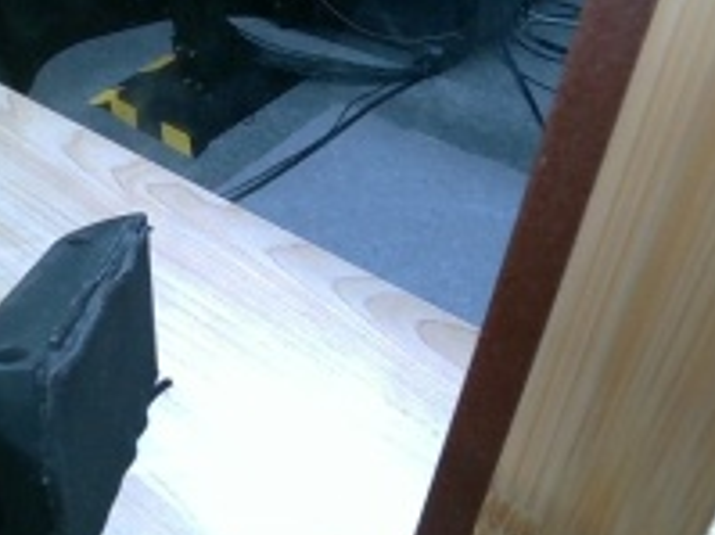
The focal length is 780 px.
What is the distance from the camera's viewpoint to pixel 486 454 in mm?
82

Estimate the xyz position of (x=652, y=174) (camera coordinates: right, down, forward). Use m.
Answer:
(0.025, -0.008, 0.066)

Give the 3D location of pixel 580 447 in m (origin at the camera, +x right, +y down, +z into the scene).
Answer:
(0.021, 0.017, 0.076)

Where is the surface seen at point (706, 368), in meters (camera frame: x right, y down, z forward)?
(0.027, 0.008, 0.063)

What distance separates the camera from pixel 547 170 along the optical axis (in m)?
0.07

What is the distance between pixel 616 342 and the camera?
7.1 cm

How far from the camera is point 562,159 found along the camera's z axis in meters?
0.07

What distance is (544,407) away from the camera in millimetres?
77

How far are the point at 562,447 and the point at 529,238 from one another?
0.02 m

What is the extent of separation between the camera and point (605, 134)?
0.07 m

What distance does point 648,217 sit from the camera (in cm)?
6.7

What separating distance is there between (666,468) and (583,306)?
0.02 meters

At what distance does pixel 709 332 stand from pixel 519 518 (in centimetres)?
3.0

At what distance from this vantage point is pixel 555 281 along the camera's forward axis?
0.07 m

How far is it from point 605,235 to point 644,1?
0.066ft

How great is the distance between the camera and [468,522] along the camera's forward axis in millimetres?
85
